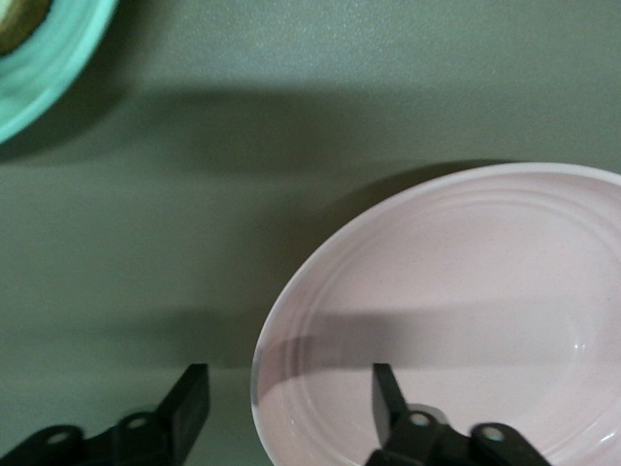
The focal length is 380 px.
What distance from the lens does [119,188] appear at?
0.14 metres

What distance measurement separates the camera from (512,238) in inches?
6.00

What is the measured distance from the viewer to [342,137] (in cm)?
14.1

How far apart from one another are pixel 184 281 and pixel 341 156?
0.275ft

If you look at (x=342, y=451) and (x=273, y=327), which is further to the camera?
(x=342, y=451)

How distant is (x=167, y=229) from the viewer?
0.499 feet

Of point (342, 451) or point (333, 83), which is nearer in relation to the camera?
point (333, 83)

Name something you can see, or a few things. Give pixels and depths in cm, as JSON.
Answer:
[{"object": "pink plate", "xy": [466, 292], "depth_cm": 16.3}]

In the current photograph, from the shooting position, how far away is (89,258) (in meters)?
0.16

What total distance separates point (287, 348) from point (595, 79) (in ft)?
0.52

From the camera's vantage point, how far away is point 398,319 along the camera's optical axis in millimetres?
168

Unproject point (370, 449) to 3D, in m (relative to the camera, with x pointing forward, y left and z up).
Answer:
(0.192, -0.029, -0.109)

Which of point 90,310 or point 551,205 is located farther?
point 90,310

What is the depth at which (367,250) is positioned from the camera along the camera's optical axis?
148 millimetres

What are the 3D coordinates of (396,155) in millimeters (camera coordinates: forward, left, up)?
(144, -32, 31)

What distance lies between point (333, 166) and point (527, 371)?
13.7cm

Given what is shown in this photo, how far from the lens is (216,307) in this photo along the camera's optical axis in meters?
0.17

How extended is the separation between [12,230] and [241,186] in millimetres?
95
